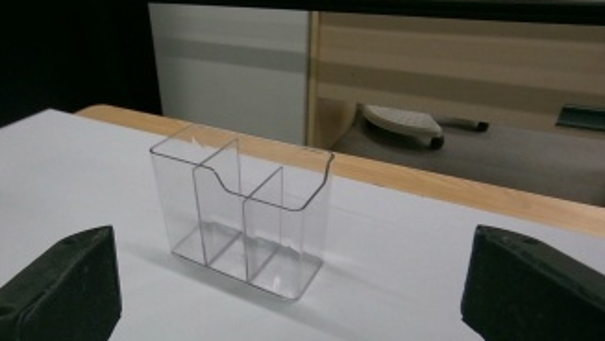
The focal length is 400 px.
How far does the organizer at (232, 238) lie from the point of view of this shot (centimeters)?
30.1 centimeters
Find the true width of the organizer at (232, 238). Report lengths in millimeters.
130 millimeters
